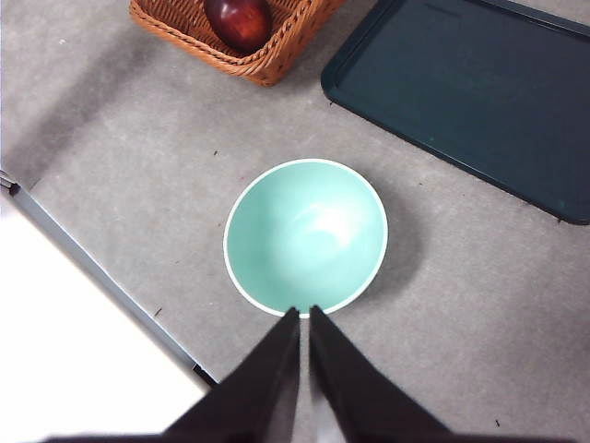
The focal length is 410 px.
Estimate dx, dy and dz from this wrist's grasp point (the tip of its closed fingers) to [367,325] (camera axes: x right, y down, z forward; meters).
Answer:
(0.049, 0.050, 0.194)

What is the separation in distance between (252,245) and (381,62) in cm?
21.5

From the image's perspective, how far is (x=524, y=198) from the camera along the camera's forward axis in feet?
1.04

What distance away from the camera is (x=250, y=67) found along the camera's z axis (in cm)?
35.5

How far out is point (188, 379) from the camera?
33.4 centimetres

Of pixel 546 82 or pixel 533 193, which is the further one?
pixel 546 82

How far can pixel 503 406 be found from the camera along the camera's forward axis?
0.28 meters

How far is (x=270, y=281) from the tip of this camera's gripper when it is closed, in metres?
0.20

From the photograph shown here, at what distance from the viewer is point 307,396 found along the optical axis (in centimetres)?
30.8

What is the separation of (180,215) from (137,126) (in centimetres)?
12.4

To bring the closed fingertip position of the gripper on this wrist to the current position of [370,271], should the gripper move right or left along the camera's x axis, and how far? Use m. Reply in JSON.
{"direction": "right", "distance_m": 0.045}

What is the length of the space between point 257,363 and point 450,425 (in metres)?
0.24

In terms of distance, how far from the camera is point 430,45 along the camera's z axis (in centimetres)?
38.6

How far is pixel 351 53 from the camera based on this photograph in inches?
15.93

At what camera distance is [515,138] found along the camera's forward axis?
33.4cm

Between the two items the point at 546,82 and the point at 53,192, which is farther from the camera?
the point at 53,192

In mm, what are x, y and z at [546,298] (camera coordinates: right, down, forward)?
(171, 55, 292)

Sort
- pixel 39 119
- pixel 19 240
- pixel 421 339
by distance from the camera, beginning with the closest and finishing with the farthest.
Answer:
pixel 421 339
pixel 19 240
pixel 39 119

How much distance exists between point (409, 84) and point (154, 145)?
0.26 metres

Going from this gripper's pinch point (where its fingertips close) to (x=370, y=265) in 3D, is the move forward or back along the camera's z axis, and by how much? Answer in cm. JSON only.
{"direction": "forward", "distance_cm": 16.4}

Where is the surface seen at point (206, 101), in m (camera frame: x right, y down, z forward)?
(-0.100, -0.124, 0.434)

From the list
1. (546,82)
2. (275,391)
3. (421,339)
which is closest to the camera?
(275,391)

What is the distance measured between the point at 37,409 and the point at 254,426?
38.4 cm

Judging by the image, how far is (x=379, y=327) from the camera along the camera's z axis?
1.030 ft

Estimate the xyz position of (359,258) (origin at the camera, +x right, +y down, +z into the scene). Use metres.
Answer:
(0.043, 0.029, 0.317)

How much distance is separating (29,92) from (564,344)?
607 mm

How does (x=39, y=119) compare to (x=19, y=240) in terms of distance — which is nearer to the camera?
(x=19, y=240)
